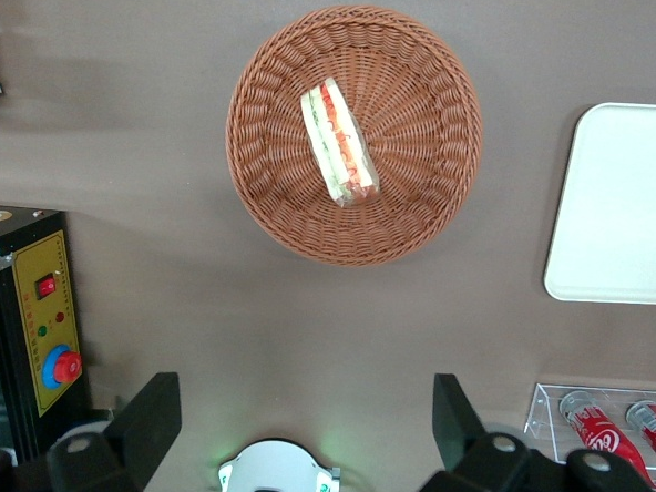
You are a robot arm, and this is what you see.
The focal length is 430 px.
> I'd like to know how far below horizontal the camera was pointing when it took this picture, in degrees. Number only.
70
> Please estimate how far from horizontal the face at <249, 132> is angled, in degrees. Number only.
62
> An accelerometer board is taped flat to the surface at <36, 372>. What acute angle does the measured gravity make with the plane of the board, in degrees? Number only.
2
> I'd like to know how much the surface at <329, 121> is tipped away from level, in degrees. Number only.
47
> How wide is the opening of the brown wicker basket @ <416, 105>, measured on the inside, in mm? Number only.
274
